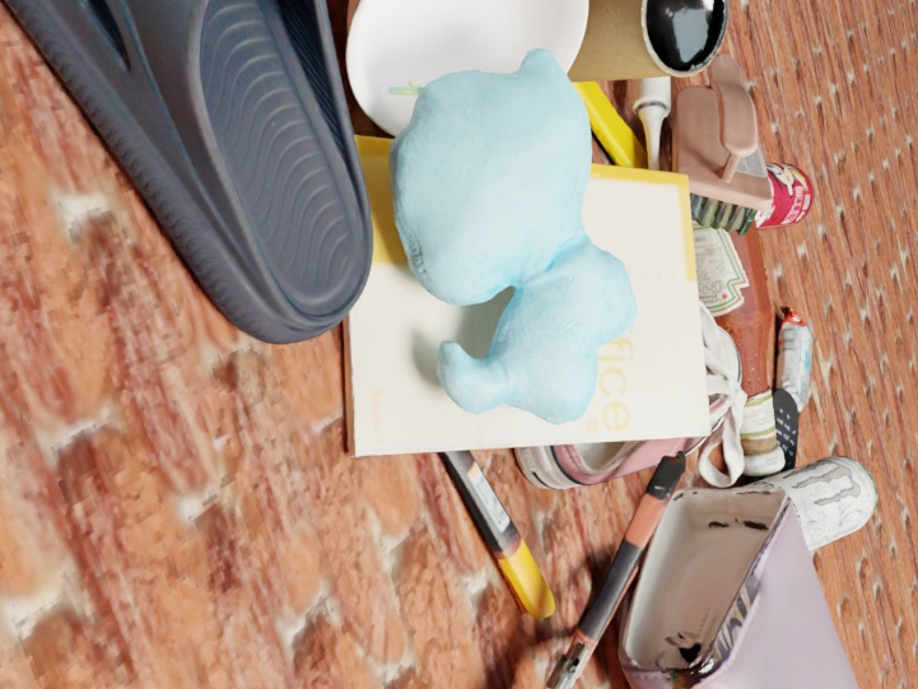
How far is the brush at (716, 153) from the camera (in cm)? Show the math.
Opposite edges: (709, 65), (745, 233)
Actual span across the view ≈ 11.3 cm
Span in pixels = √((745 - 709)² + (233 - 65)²) = 172 px
Focal length ≈ 1170 px
Depth = focal length × actual span / span in pixels = 1170 × 11.3 / 172 = 76.9 cm
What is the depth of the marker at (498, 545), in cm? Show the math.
Opposite edges: (455, 451), (546, 618)
Actual span across the view ≈ 9.4 cm
Span in pixels = √((546 - 455)² + (618 - 451)²) = 190 px
Depth = focal length × actual span / span in pixels = 1170 × 9.4 / 190 = 57.9 cm
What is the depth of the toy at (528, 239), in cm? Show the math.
Opposite edges: (466, 70), (557, 424)
Actual span across the view ≈ 16.6 cm
Span in pixels = √((557 - 466)² + (424 - 70)²) = 366 px
Depth = focal length × actual span / span in pixels = 1170 × 16.6 / 366 = 53.1 cm
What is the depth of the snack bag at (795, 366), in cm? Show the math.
Opposite edges: (801, 317), (797, 408)
Actual span across the view ≈ 7.6 cm
Span in pixels = √((801 - 797)² + (408 - 317)²) = 91 px
Depth = focal length × actual span / span in pixels = 1170 × 7.6 / 91 = 97.7 cm
